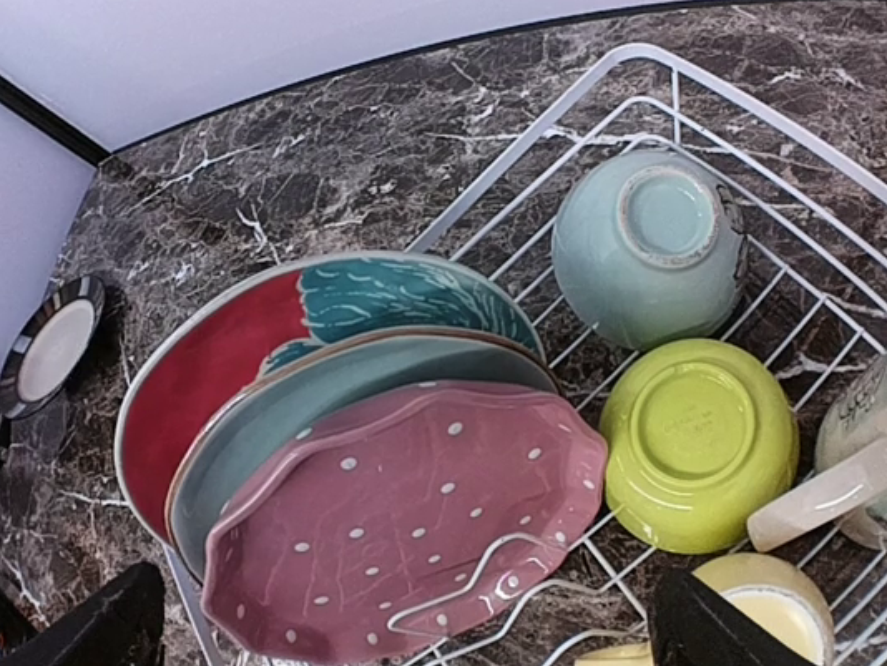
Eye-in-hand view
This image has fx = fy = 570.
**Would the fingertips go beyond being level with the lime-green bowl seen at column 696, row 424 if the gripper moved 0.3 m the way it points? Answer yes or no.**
yes

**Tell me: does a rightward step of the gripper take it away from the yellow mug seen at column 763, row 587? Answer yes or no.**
no

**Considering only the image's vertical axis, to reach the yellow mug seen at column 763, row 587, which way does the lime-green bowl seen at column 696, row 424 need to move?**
down

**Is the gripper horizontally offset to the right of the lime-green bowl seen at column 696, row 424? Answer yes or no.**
no

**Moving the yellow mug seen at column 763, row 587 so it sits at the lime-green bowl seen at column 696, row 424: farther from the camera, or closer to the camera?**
farther

